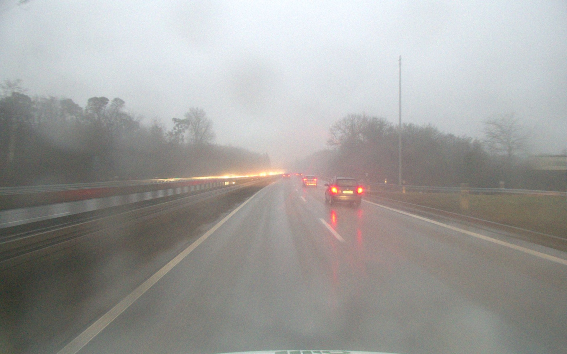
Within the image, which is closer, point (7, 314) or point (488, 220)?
point (7, 314)

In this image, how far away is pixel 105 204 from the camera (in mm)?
9722

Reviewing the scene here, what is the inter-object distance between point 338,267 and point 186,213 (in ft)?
35.1

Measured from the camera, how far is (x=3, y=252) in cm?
533

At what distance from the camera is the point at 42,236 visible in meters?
6.99

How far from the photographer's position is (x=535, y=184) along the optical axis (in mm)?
13891

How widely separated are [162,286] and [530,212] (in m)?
14.0

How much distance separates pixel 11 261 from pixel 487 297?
583 cm

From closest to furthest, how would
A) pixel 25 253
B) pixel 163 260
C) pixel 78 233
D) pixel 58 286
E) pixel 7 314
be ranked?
1. pixel 7 314
2. pixel 25 253
3. pixel 58 286
4. pixel 78 233
5. pixel 163 260

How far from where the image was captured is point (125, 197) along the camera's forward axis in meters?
11.0

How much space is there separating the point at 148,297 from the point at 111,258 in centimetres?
286

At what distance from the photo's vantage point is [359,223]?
76.5 feet

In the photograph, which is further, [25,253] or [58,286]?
[58,286]

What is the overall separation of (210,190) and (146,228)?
11551mm

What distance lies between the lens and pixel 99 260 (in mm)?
8214

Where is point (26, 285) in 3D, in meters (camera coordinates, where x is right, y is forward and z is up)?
(-3.37, 6.15, -1.37)

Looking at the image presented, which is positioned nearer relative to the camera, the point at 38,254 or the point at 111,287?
the point at 38,254

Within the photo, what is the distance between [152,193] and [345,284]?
8438 mm

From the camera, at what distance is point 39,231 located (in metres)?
7.01

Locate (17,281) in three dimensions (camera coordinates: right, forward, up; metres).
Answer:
(-3.93, 6.92, -1.49)

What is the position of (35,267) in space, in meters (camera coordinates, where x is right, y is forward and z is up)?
(-4.34, 8.21, -1.54)

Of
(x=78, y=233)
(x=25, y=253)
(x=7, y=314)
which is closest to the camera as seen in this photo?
(x=7, y=314)

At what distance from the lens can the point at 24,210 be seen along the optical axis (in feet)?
20.8
